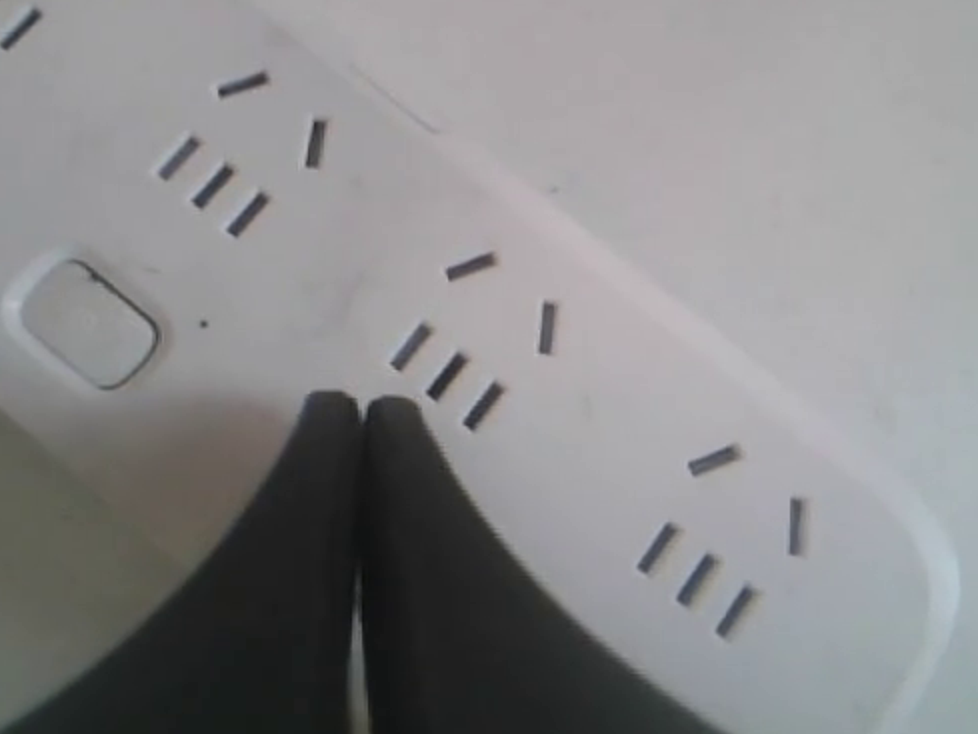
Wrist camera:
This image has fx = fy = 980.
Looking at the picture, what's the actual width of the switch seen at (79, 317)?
Measured across, the switch seen at (79, 317) comes to 1.1 cm.
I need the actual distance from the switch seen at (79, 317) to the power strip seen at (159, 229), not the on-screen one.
A string stretched from the switch seen at (79, 317) to the power strip seen at (159, 229) would measure 1.5 cm.
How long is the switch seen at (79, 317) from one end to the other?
The longest side of the switch seen at (79, 317) is approximately 1.7 cm.
